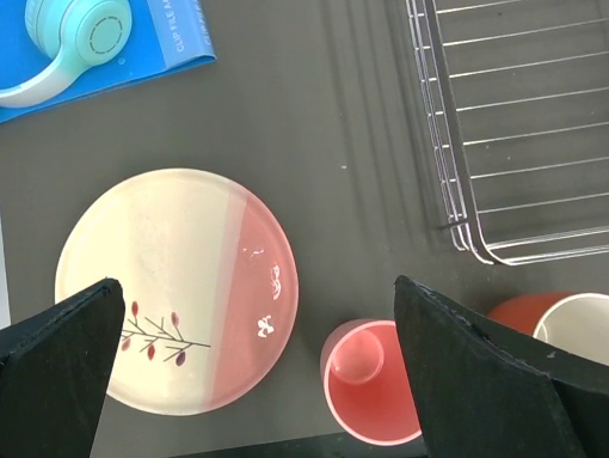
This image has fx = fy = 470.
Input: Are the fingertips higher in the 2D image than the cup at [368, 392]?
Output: yes
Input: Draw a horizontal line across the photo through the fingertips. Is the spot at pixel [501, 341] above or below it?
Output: below
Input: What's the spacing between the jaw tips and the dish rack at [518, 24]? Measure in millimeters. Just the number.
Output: 420
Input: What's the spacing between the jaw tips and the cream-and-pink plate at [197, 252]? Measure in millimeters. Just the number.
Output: 262
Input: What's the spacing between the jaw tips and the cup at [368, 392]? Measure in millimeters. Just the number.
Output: 261
